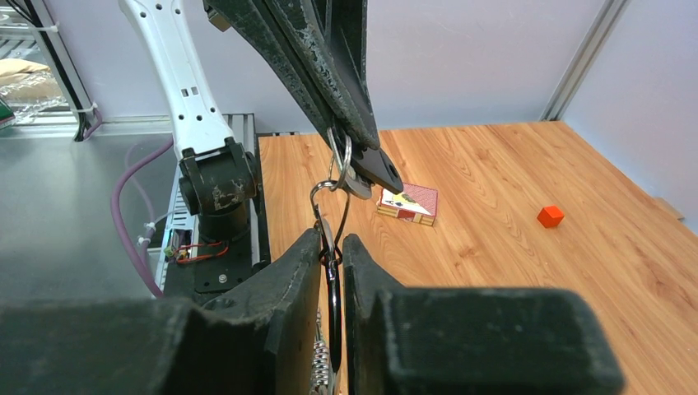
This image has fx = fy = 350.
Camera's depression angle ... 44°
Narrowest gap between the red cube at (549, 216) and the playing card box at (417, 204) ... 17.0 cm
